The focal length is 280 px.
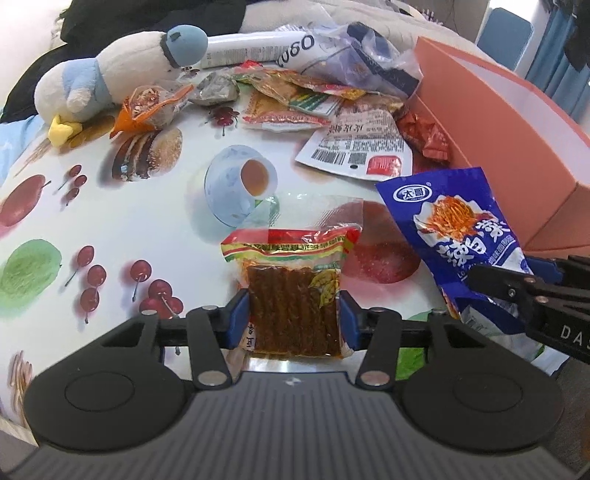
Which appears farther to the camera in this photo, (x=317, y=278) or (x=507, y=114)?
(x=507, y=114)

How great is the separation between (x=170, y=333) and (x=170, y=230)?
0.468ft

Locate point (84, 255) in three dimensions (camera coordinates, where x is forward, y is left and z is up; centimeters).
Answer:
(18.4, 17.8, -2.0)

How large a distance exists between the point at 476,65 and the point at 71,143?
65.9 centimetres

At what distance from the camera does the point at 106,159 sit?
10.30 inches

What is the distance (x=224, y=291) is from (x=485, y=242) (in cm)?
18.8

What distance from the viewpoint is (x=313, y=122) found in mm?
297

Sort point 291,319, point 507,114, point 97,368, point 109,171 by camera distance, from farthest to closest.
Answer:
point 109,171
point 507,114
point 291,319
point 97,368

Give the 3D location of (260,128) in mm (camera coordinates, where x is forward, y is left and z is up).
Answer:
(295, 38, 117)

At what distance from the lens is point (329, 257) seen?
0.154 metres

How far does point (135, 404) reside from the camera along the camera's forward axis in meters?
0.045

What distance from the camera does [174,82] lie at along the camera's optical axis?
1.235 feet

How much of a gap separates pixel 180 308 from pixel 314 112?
25.6 centimetres

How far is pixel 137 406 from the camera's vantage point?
0.045 metres

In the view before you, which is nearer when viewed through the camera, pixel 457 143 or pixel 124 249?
pixel 124 249

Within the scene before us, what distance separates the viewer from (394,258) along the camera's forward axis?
0.213 metres

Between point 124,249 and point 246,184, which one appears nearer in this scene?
point 124,249

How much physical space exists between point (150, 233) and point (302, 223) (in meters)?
0.128

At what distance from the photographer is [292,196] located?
0.808ft

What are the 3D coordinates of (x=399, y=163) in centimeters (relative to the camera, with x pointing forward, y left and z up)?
(25.6, -10.4, 6.8)

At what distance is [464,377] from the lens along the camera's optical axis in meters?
0.053

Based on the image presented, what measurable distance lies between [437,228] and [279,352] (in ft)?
0.439

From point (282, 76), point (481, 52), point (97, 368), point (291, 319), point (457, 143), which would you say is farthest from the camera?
point (481, 52)
